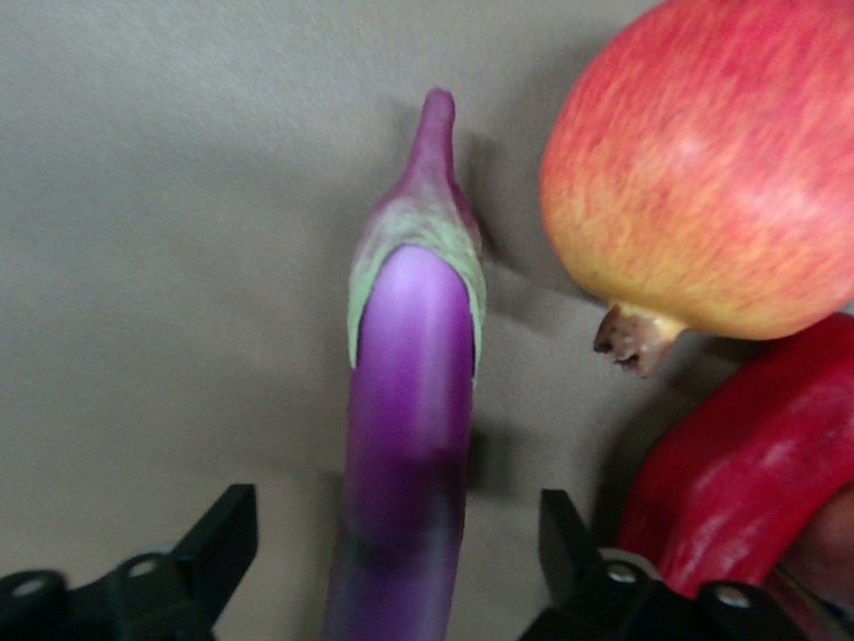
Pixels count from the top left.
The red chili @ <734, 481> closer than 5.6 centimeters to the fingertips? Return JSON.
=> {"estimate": false}
